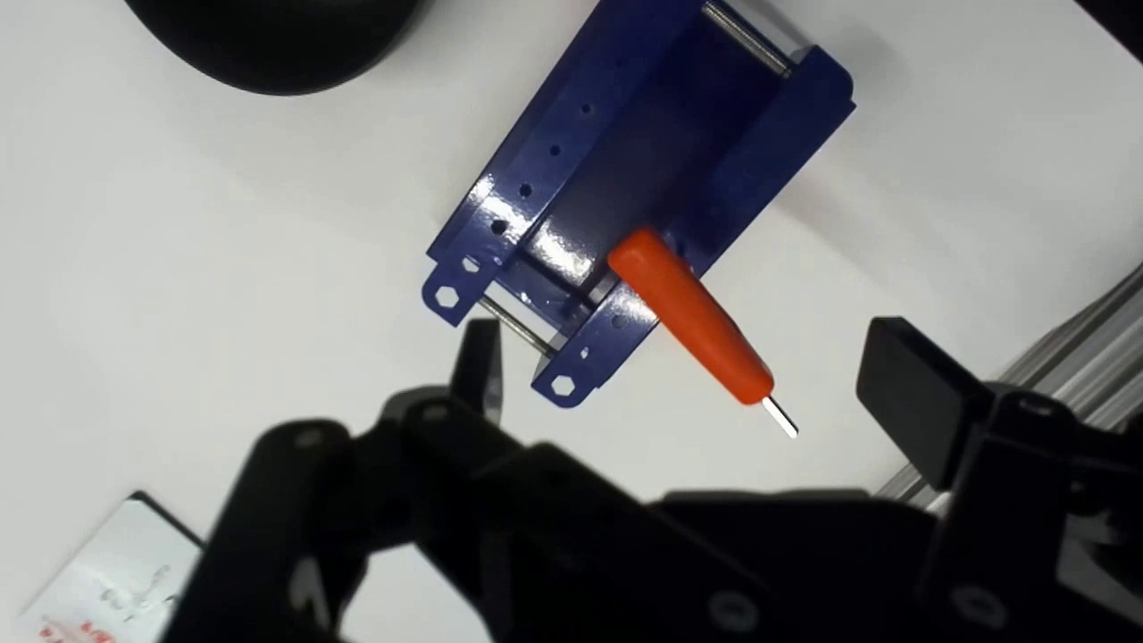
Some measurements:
From this photo, how wide is the orange handle?
-> 2.2 centimeters.
How big is the orange handle along its longest side?
A: 24.9 centimeters
B: 14.7 centimeters
C: 8.7 centimeters
D: 5.1 centimeters
-> C
